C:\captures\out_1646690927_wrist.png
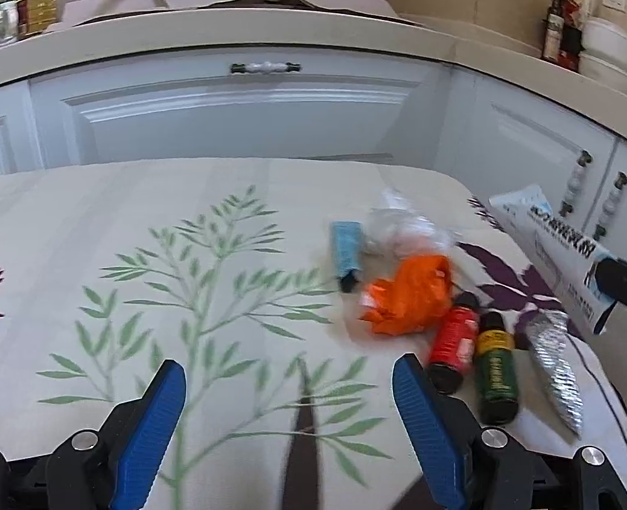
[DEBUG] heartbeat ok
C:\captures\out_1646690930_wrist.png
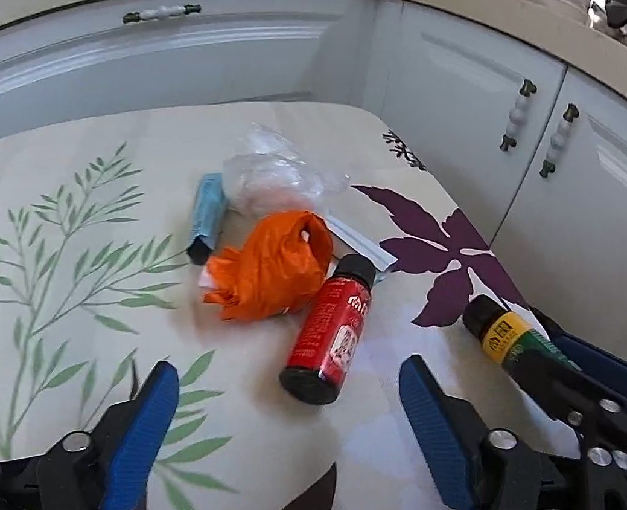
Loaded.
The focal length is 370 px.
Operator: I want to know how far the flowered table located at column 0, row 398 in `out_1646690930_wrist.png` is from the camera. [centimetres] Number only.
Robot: 10.9
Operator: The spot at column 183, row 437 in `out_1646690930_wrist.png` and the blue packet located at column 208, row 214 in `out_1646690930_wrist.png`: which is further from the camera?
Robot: blue packet located at column 208, row 214 in `out_1646690930_wrist.png`
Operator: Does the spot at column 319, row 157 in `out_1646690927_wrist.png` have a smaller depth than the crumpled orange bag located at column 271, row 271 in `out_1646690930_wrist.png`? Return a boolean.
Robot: False
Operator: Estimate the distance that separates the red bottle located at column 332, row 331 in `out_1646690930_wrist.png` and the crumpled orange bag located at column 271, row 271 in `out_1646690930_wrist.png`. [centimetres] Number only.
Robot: 3.3
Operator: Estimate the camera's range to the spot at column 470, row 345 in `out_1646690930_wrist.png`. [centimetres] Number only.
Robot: 16.5
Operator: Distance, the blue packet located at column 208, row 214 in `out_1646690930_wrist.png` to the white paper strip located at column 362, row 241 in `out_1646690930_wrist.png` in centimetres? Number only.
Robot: 8.4
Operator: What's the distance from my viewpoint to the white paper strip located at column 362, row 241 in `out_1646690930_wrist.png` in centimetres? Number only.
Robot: 19.4
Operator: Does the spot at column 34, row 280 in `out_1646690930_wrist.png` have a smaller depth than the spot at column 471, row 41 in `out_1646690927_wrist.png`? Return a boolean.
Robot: True
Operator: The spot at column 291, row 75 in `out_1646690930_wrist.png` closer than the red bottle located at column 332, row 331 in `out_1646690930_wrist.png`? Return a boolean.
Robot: False
